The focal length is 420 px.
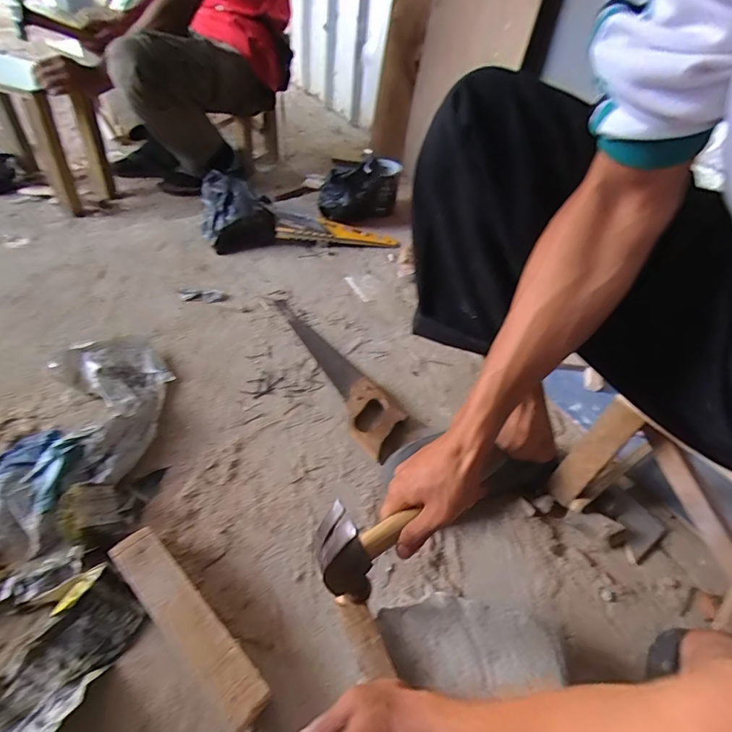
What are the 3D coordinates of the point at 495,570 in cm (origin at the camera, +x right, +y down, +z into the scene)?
(17.0, 26.9, 55.5)

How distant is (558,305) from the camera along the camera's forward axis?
0.35 m

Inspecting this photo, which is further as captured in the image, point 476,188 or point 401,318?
point 401,318

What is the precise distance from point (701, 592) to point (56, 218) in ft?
4.98

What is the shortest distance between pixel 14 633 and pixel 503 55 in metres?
1.43

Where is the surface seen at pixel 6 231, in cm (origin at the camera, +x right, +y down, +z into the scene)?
(-88.3, -33.1, 103.1)

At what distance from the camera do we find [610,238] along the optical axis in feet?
1.11

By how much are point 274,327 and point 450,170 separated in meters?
0.54

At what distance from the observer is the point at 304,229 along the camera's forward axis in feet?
3.49

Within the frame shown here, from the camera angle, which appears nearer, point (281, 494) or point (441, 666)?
point (441, 666)

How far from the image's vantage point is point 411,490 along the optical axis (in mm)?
388

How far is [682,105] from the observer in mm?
256

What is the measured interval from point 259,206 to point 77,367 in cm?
55.9

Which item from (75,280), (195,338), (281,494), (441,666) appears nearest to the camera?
(441,666)

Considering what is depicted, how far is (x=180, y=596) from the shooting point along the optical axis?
465 millimetres

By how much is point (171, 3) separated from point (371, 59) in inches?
38.46

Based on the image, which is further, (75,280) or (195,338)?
(75,280)

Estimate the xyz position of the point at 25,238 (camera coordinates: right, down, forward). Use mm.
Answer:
(-819, -307, 1012)

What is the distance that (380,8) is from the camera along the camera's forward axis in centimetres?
170.4

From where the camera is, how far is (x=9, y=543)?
0.51 meters

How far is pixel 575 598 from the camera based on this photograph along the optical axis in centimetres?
53.8

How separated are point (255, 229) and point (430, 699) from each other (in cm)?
97.4

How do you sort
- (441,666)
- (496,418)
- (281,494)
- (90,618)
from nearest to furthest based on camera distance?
(496,418), (441,666), (90,618), (281,494)
